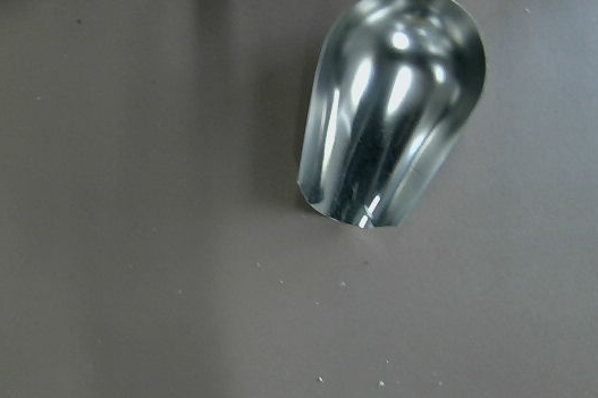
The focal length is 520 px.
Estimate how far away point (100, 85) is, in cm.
35.0
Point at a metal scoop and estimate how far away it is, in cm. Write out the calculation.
Pixel: (399, 75)
Opposite edges: (340, 17), (479, 94)
Size in the image = √((479 − 340)² + (94 − 17)²) = 159 px
Physical size ≈ 9.6 cm
Distance = focal length × physical size / size in the image = 520 × 9.6 / 159 = 31.4 cm
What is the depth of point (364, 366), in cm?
34.3
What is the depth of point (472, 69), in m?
0.32
